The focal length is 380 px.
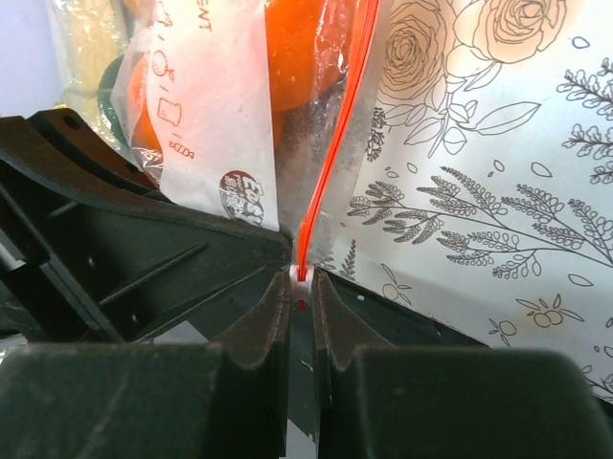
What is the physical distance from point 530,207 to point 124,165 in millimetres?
164

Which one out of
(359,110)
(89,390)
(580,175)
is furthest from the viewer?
(359,110)

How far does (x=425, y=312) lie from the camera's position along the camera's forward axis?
162 millimetres

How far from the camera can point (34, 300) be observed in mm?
141

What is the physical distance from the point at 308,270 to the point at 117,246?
0.256 feet

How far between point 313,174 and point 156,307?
0.092 meters

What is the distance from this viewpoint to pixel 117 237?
149 millimetres

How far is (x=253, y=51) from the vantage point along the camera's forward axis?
0.121 metres

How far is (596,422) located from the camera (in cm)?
3.0

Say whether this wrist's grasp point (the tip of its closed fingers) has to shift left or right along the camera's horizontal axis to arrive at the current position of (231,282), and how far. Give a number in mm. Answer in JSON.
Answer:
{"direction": "left", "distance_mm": 30}

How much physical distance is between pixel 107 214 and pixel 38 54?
0.603 meters

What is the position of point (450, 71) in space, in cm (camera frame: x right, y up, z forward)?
(5.2, 5.9, 13.5)

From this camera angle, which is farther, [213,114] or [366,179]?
[366,179]

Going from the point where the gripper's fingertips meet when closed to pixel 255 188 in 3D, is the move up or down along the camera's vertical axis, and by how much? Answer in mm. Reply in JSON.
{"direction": "up", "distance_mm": 37}

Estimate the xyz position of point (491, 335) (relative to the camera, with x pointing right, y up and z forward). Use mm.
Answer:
(70, -38, 141)

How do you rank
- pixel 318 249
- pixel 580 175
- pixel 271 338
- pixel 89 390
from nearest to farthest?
1. pixel 89 390
2. pixel 271 338
3. pixel 580 175
4. pixel 318 249

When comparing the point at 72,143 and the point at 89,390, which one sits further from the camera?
the point at 72,143

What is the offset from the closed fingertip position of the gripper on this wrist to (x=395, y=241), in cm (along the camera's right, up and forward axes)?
(4.1, 1.6, 1.8)

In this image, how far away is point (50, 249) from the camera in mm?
138

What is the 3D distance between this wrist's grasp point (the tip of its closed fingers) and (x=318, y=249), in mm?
59

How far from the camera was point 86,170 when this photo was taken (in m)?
0.157

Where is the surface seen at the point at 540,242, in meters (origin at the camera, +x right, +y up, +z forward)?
(0.077, -0.003, 0.123)

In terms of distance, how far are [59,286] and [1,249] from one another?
0.076 feet

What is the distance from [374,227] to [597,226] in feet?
0.278

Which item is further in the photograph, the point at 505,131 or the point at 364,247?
the point at 364,247

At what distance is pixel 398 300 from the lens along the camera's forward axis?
172 millimetres

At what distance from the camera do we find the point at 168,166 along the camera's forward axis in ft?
0.502
